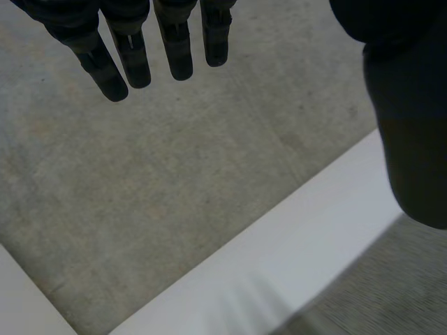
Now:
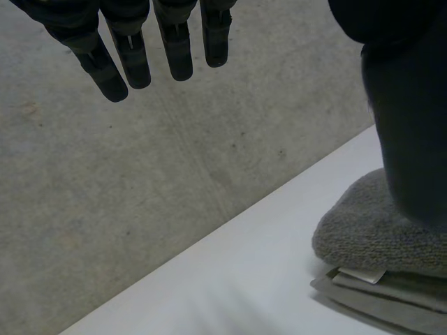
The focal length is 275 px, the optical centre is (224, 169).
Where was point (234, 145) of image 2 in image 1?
[302, 106]
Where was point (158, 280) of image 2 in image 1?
[243, 245]
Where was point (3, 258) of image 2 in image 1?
[101, 230]
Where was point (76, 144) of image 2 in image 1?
[150, 118]
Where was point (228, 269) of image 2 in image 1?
[323, 226]
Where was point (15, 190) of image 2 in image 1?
[103, 168]
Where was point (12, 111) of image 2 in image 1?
[91, 92]
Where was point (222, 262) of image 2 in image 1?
[312, 221]
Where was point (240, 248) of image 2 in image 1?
[329, 207]
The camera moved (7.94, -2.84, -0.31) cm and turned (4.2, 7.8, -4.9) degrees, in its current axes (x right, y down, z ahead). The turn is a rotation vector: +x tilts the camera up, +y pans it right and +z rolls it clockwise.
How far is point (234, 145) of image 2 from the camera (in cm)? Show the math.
Match in image 1: (302, 106)
Lens distortion: small
Without the rotation = (302, 106) rotated by (-4.2, -7.8, 4.9) degrees = (266, 133)
Shift in x = 266 - 234 = 32 px
Pixels from centre = 266 - 224 = 42 px
Depth = (focal length * move right - pixels from centre * move ahead) / shift = (275 * 7.94 - 42 * (-0.31)) / 32 = (2183.5 - (-13.02)) / 32 = 2196.52 / 32 = 68.6 cm
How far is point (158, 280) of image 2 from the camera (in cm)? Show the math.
Match in image 1: (243, 245)
Lens distortion: small
Without the rotation = (243, 245) rotated by (-4.2, -7.8, 4.9) degrees = (198, 267)
Shift in x = 198 - 158 = 40 px
Pixels from centre = 198 - 224 = -26 px
Depth = (focal length * move right - pixels from centre * move ahead) / shift = (275 * 7.94 - (-26) * (-0.31)) / 40 = (2183.5 - 8.06) / 40 = 2175.44 / 40 = 54.4 cm
